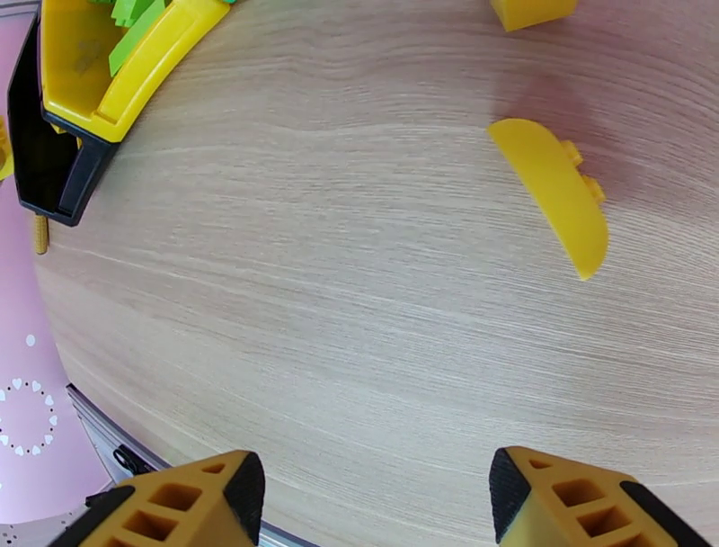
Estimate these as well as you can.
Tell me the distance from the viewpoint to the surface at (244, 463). In camera coordinates, the surface at (244, 463) has a depth of 0.079 meters.
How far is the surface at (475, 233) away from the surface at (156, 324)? Measured in 3D, the distance from the surface at (475, 233) to the surface at (156, 324) is 0.259 meters.
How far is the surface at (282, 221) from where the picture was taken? The camera sees the surface at (282, 221) at a depth of 0.194 meters.
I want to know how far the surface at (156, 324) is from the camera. From the viewpoint of this photo, the surface at (156, 324) is 0.276 meters away.
